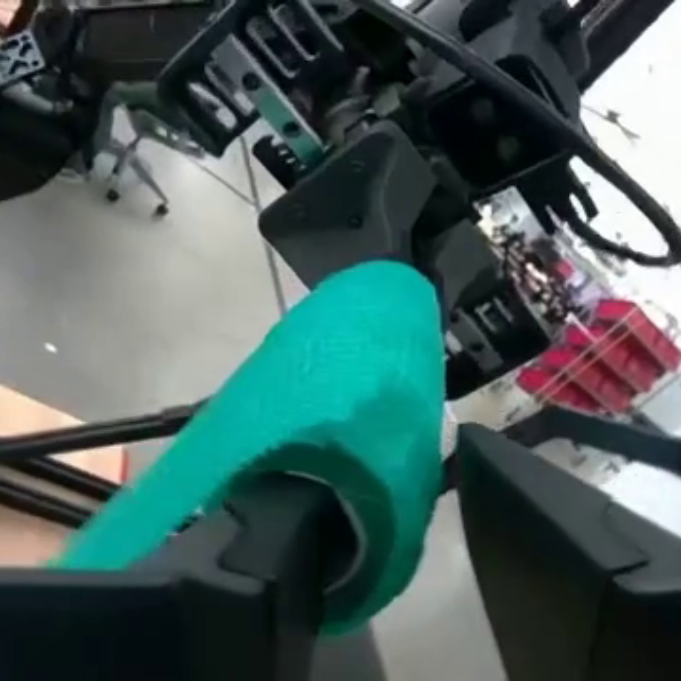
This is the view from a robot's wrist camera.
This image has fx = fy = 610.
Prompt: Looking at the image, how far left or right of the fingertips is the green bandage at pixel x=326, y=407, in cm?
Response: left by 1.1 cm

